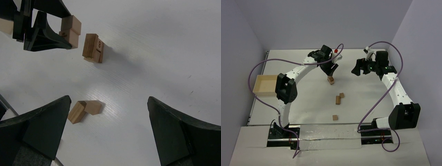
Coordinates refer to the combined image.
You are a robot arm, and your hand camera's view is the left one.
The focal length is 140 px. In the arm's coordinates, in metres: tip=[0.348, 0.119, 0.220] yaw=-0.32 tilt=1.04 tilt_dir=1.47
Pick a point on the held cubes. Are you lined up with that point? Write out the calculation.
Held cubes: pixel (70, 30)
Where the gripper would land if lowered vertically: (140, 99)
Gap right in the image ≈ -0.114 m
Gap up in the image ≈ 0.137 m
Image right, in the arm's axes = (cos(yaw), sin(yaw)) = (cos(-0.32), sin(-0.32)) = (0.949, -0.315)
Image up, in the arm's axes = (-sin(yaw), cos(yaw)) = (0.315, 0.949)
Move = gap right · image right + gap up · image up = -0.114 · (0.949, -0.315) + 0.137 · (0.315, 0.949) = (-0.065, 0.166) m
New position = tip + move = (0.348, 0.119) + (-0.065, 0.166) = (0.283, 0.285) m
Length of the move = √((-0.065)² + 0.166²) = 0.178 m
Lined up (within 0.02 m)? 0.178 ≥ 0.02, so no
